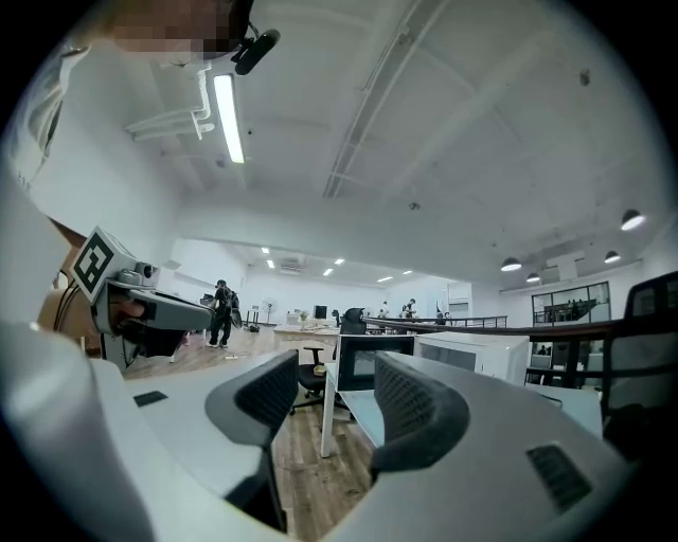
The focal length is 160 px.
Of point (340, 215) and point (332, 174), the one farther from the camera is point (340, 215).
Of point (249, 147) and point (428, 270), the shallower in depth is point (249, 147).
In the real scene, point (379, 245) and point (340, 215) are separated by 1.0 m, point to point.
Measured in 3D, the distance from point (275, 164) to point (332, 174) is 1.0 m.
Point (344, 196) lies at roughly 3.2 m from the camera.
